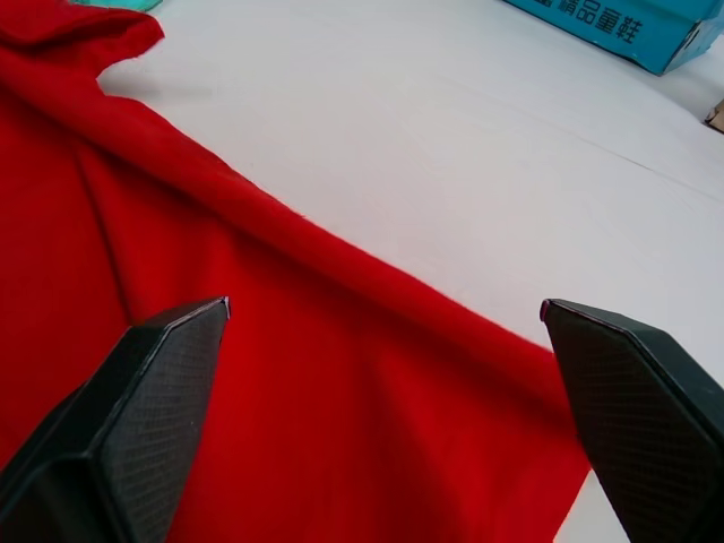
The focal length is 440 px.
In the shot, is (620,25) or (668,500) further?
(620,25)

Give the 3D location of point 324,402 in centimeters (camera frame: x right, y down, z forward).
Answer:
(-1.2, 4.4, 14.4)

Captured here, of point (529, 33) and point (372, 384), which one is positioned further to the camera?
point (529, 33)

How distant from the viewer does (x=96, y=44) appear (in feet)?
0.731

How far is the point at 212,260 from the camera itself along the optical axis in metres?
0.162

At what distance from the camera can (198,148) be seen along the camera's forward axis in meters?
0.192

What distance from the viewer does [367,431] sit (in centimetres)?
13.8

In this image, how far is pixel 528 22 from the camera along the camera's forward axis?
0.469 meters

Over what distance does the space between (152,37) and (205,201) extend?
0.116 meters

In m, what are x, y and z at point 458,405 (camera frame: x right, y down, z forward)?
(0.032, 0.046, 0.147)

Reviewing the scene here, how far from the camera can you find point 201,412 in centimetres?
8.7

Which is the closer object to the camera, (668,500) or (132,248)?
(668,500)

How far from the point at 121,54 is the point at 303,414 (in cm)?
20.8

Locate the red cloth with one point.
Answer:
[284,396]

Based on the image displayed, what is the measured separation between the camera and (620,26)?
0.432 m

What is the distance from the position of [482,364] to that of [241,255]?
0.099 meters

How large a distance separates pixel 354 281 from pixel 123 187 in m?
0.101

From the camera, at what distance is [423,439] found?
13.5 centimetres
